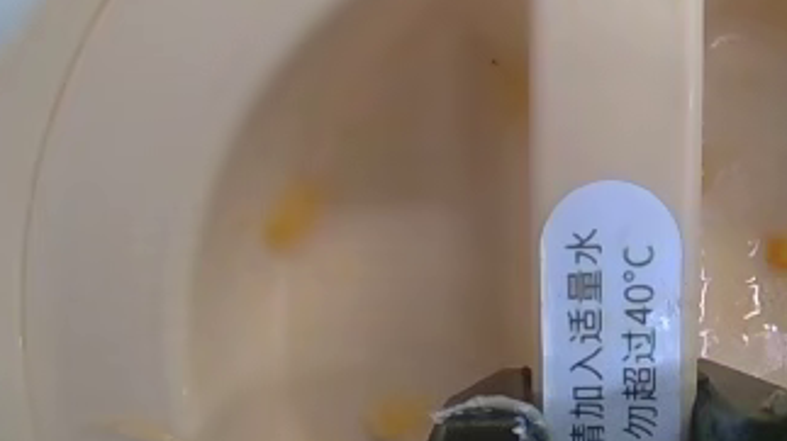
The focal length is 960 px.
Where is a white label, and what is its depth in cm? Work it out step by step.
Location: (607, 242)
Edge pixels: (544, 395), (681, 395)
Size in the image = 681 - 544 = 137 px
Actual size ≈ 1.3 cm
Distance = focal length × actual size / size in the image = 960 × 1.3 / 137 = 9.1 cm
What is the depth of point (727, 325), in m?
0.11
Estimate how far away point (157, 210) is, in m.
0.10
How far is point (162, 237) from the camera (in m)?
0.10
